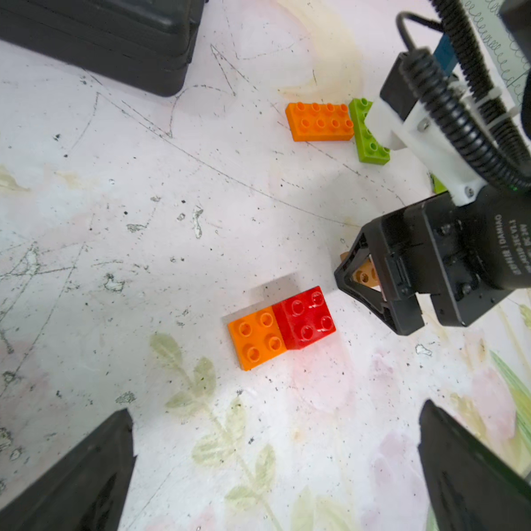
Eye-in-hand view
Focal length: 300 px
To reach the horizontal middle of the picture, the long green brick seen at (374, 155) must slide left.
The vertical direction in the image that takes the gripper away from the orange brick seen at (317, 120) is down.
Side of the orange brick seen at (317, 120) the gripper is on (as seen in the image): left
